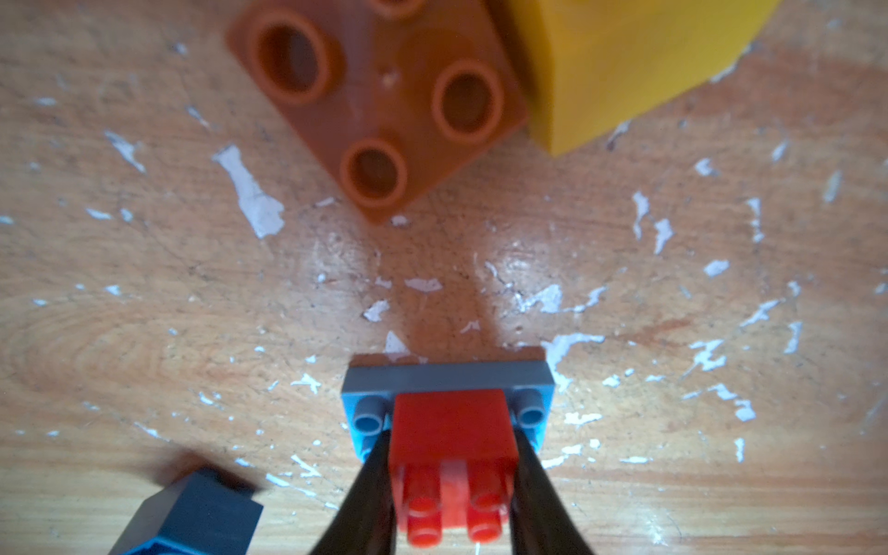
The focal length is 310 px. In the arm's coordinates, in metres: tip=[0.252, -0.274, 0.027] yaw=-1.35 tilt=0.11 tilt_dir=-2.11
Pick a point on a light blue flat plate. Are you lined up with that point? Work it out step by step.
Light blue flat plate: pixel (447, 379)
Where the gripper would land: (448, 444)
Error right in the picture ≈ 0.001 m
Error up in the picture ≈ 0.017 m
Picture right, in the arm's axes = (cos(yaw), sin(yaw)) = (cos(-1.35), sin(-1.35)) = (0.219, -0.976)
Picture up, in the arm's axes = (-sin(yaw), cos(yaw)) = (0.976, 0.219)
Move = error right × picture right + error up × picture up = 0.001 × (0.219, -0.976) + 0.017 × (0.976, 0.219) = (0.017, 0.003) m
New position = tip + move = (0.252, -0.274) + (0.017, 0.003) = (0.269, -0.271) m
Distance to move = √(0.017² + 0.003²) = 0.017 m
Lined up (within 0.02 m)? 0.017 < 0.02, so yes
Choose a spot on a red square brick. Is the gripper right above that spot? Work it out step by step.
Red square brick: pixel (453, 442)
Where the gripper would land: (448, 444)
Error right in the picture ≈ 0.001 m
Error up in the picture ≈ 0.016 m
Picture right, in the arm's axes = (cos(yaw), sin(yaw)) = (cos(-1.35), sin(-1.35)) = (0.219, -0.976)
Picture up, in the arm's axes = (-sin(yaw), cos(yaw)) = (0.976, 0.219)
Move = error right × picture right + error up × picture up = 0.001 × (0.219, -0.976) + 0.016 × (0.976, 0.219) = (0.016, 0.003) m
New position = tip + move = (0.252, -0.274) + (0.016, 0.003) = (0.268, -0.271) m
Distance to move = √(0.016² + 0.003²) = 0.016 m
Lined up (within 0.02 m)? 0.016 < 0.02, so yes
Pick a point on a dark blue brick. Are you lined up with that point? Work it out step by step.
Dark blue brick: pixel (192, 514)
Where the gripper would land: (448, 444)
Error right in the picture ≈ -0.089 m
Error up in the picture ≈ -0.031 m
Picture right, in the arm's axes = (cos(yaw), sin(yaw)) = (cos(-1.35), sin(-1.35)) = (0.219, -0.976)
Picture up, in the arm's axes = (-sin(yaw), cos(yaw)) = (0.976, 0.219)
Move = error right × picture right + error up × picture up = -0.089 × (0.219, -0.976) + (-0.031) × (0.976, 0.219) = (-0.050, 0.080) m
New position = tip + move = (0.252, -0.274) + (-0.050, 0.080) = (0.202, -0.194) m
Distance to move = √((-0.050)² + 0.080²) = 0.094 m
Lined up (within 0.02 m)? 0.094 ≥ 0.02, so no
